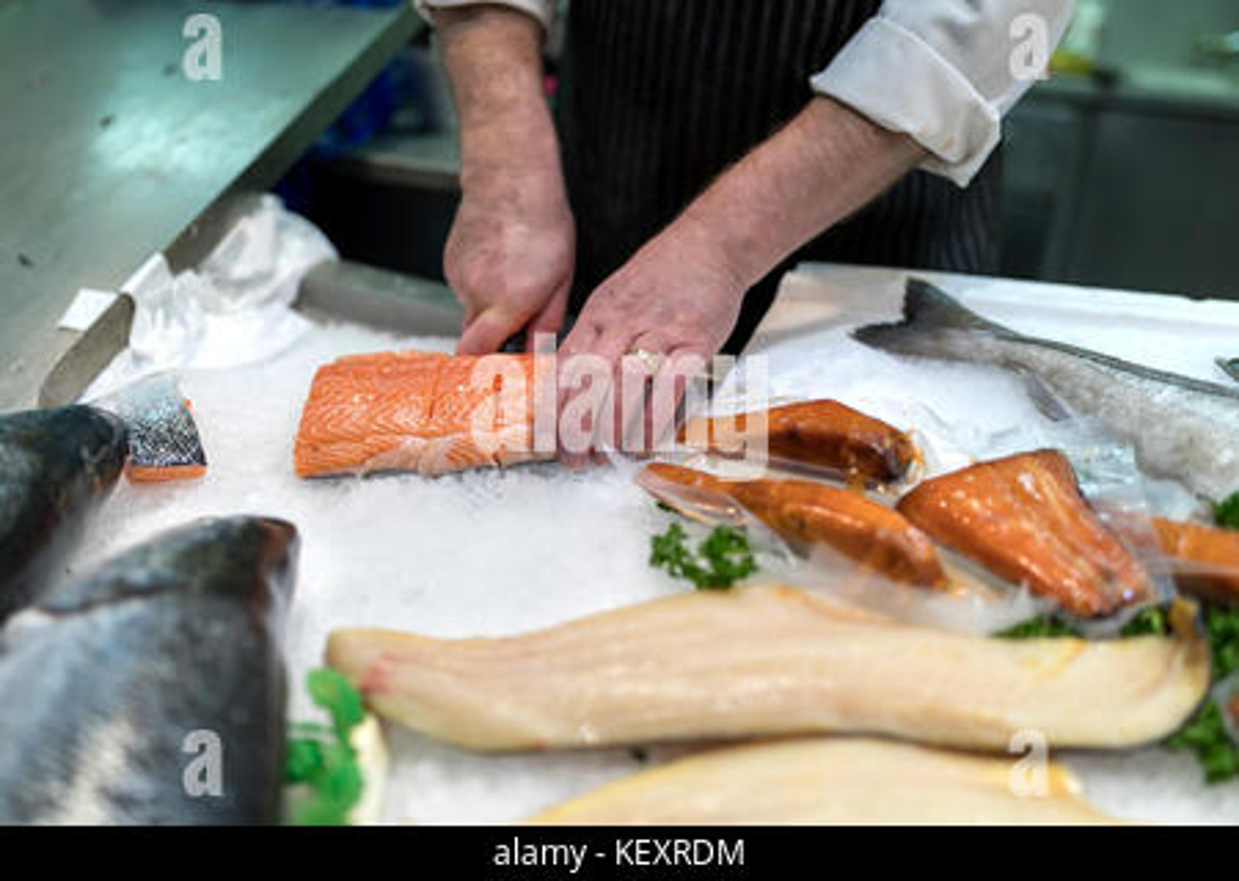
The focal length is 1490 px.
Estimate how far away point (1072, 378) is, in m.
0.890
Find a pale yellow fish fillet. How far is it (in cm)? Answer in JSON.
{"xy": [775, 678], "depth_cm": 68.8}
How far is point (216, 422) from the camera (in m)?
0.944
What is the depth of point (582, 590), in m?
0.781
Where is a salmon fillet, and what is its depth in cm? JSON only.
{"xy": [417, 414], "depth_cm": 88.2}
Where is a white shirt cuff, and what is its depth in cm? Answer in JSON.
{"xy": [915, 97], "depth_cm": 91.3}
